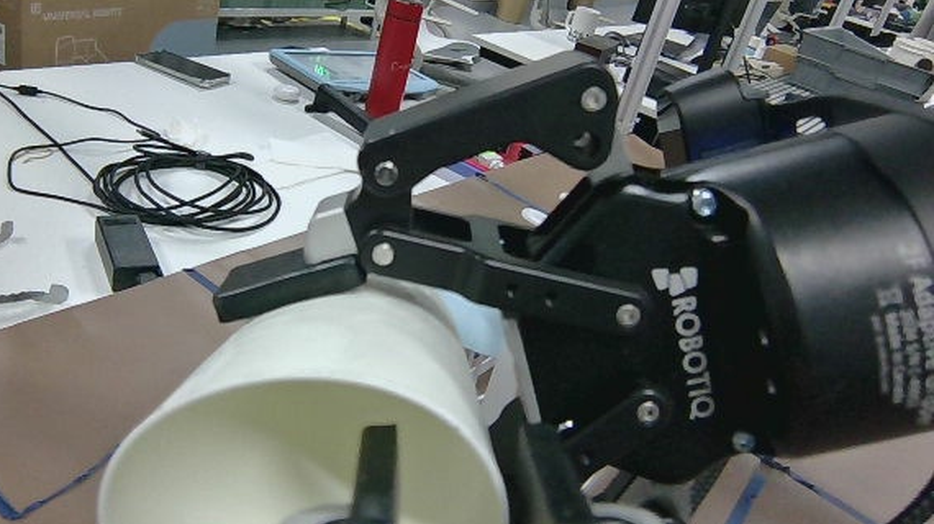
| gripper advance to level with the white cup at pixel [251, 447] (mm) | 13 |
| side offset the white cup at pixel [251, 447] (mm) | left by 50 |
